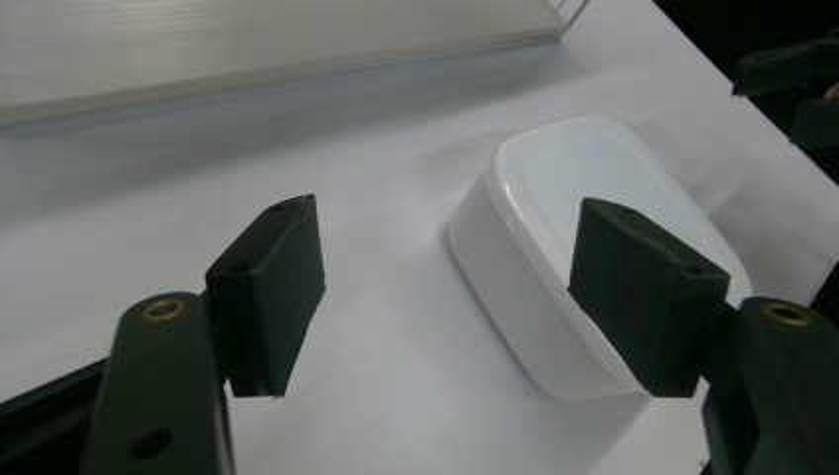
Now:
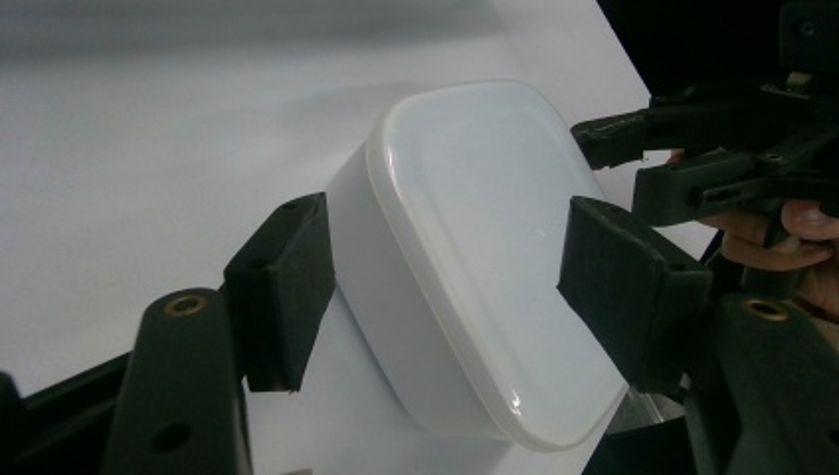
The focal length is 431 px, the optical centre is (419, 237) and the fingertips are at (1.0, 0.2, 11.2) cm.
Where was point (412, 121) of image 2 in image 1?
[518, 155]
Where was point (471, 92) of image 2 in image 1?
[562, 128]
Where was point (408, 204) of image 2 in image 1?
[526, 219]
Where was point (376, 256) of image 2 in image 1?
[502, 258]
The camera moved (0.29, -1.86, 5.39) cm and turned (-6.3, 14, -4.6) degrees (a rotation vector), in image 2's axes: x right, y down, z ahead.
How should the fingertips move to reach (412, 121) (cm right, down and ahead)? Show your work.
Same point in image 1: (518, 155)
Lens distortion: small
Corrected for the turn = (518, 155) rotated by (6.3, -14, 4.6) degrees = (420, 112)
Disparity in y = 112 − 121 = -9 px, too small to triangulate
Depth by eye ≈ 13.4 cm
Right of the camera = (x − centre x) × depth ÷ focal length = (412 − 419) × 13.4 ÷ 431 = -0.2 cm
Down from the camera = (y − centre y) × depth ÷ focal length = (121 − 237) × 13.4 ÷ 431 = -3.6 cm
From the fingertips = (right, down, depth) − fingertips = (-0.2, -3.6, 13.4) − (1.0, 0.2, 11.2) = (-1.2, -3.8, 2.2) cm
Between the fingers? no
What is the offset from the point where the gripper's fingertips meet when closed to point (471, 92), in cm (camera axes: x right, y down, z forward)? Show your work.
Same point in image 1: (562, 128)
Lens distortion: small
Corrected for the turn = (562, 128) rotated by (6.3, -14, 4.6) degrees = (464, 91)
Disparity in x = 464 − 471 = -7 px, too small to triangulate
Depth by eye ≈ 16.0 cm
Right of the camera = (x − centre x) × depth ÷ focal length = (471 − 419) × 16.0 ÷ 431 = 1.9 cm
Down from the camera = (y − centre y) × depth ÷ focal length = (92 − 237) × 16.0 ÷ 431 = -5.4 cm
From the fingertips = (right, down, depth) − fingertips = (1.9, -5.4, 16.0) − (1.0, 0.2, 11.2) = (0.9, -5.6, 4.8) cm
Between the fingers? no
